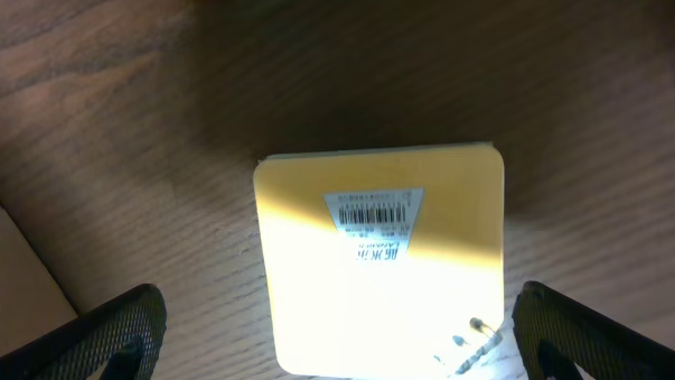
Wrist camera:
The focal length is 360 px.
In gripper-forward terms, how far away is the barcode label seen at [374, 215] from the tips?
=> 3.0 cm.
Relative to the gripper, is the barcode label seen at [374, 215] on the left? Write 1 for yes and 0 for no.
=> 0
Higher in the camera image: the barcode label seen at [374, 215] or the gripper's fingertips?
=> The barcode label seen at [374, 215].
